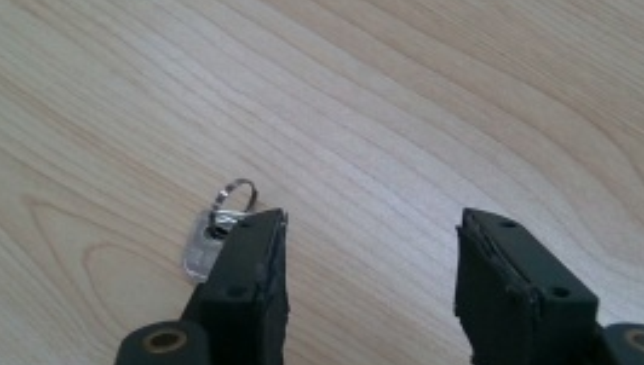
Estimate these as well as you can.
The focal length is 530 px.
Q: Tell me: the point at 73,242 or the point at 250,315, which is nearer the camera?
A: point at 250,315
Q: Which is at a greater distance from the camera, the point at 495,257 or the point at 245,192?
A: point at 245,192
Q: Please report the distance between the lens and the point at 352,218. Give it in centimeters. Just the number.
A: 17.5
Q: So how far away from us is the point at 483,204 in this picture? Give it in centimeters. Just the number.
A: 17.3
Q: How far away does the point at 550,35 sit from the point where this was shot? Give it in centimeters. Just the number.
A: 19.0
Q: What is the direct line distance between the point at 483,204 and the point at 73,242? Give it in centimeters. Just the number.
A: 13.9
